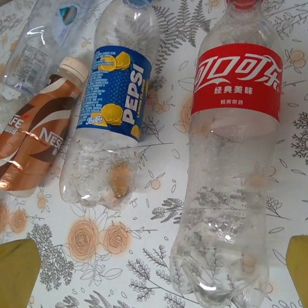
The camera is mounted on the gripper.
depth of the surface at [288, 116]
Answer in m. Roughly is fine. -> It's 0.19 m away.
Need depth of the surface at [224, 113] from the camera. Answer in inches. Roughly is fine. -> I'd estimate 6 in.
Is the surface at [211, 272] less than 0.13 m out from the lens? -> no
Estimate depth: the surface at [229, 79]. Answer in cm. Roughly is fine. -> Looks like 16 cm.
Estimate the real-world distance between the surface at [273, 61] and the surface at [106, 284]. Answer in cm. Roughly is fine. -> approx 23 cm
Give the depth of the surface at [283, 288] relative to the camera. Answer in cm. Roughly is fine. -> Estimated at 17 cm.
